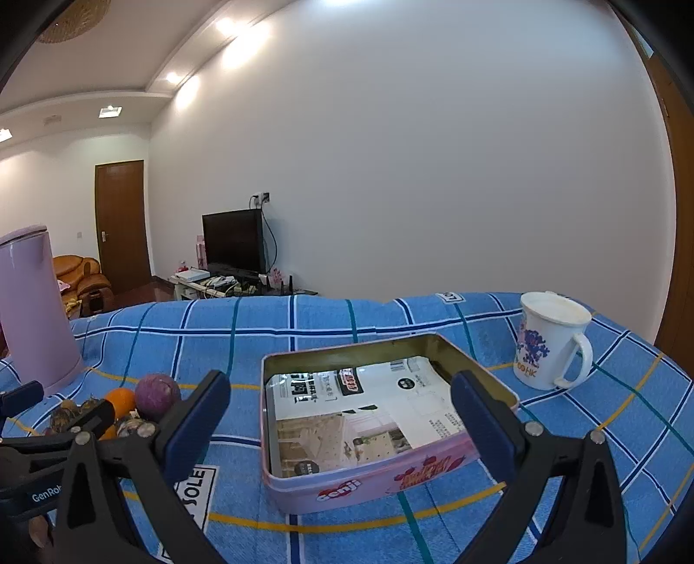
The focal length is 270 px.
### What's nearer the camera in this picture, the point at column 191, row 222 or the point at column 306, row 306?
The point at column 306, row 306

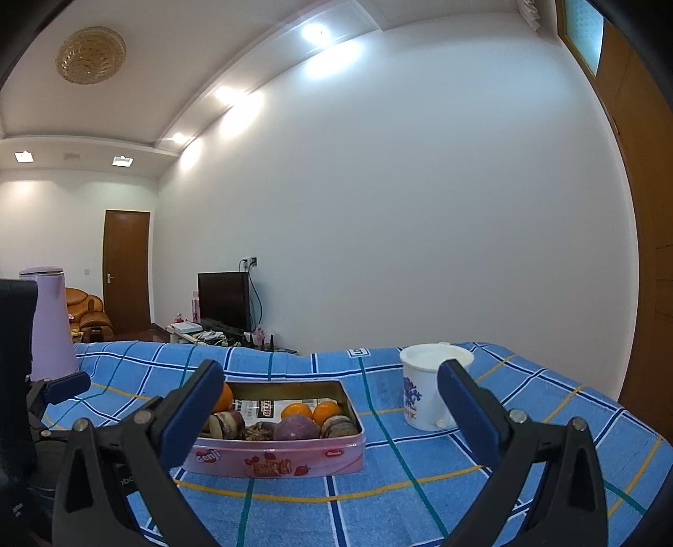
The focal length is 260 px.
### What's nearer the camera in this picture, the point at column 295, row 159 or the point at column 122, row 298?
The point at column 295, row 159

